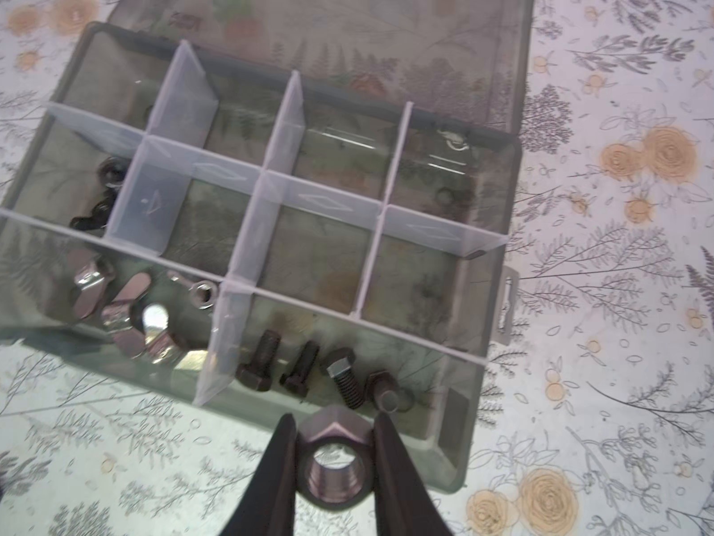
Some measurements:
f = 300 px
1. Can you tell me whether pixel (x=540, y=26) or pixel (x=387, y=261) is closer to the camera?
Pixel (x=387, y=261), I think.
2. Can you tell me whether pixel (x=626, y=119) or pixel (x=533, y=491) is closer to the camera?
Pixel (x=533, y=491), I think.
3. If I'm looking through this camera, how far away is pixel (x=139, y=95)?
229 millimetres or so.
